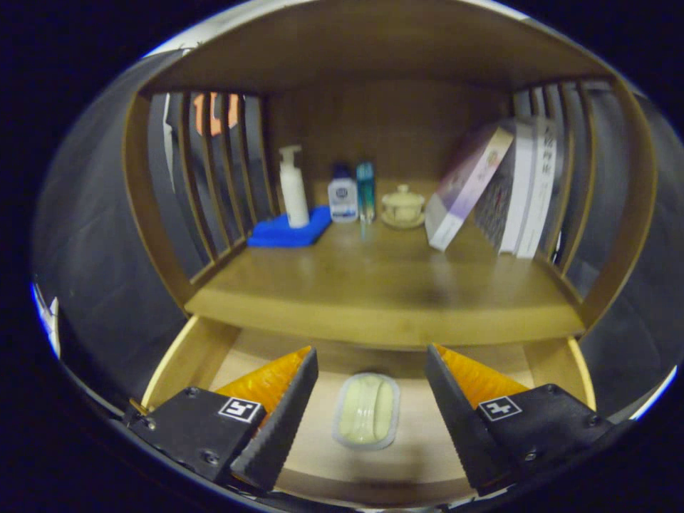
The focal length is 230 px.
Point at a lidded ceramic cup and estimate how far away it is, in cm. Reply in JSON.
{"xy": [402, 207], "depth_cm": 41.2}
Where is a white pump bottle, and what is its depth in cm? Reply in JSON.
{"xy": [293, 189], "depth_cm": 41.9}
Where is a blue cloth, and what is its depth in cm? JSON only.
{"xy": [287, 231], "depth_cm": 40.7}
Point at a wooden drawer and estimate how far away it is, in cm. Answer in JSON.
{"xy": [192, 356], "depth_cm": 23.1}
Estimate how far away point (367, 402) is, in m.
0.228
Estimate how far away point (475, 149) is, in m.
0.306
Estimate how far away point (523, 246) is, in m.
0.332
